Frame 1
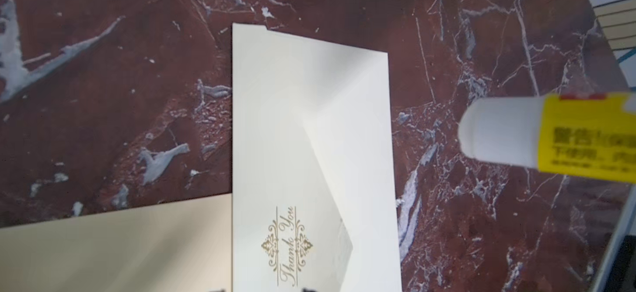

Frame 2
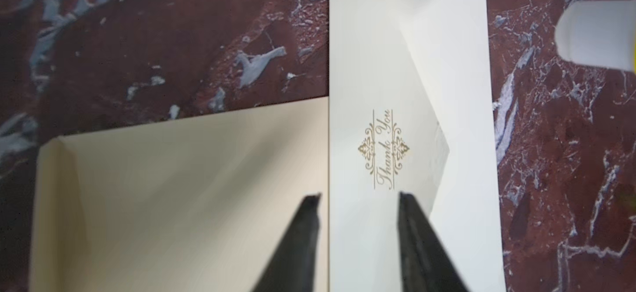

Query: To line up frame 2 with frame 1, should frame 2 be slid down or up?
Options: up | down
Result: down
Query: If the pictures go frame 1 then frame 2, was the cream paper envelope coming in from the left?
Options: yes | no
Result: yes
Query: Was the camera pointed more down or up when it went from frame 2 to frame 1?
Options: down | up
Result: up
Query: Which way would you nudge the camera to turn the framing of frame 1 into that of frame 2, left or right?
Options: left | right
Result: left
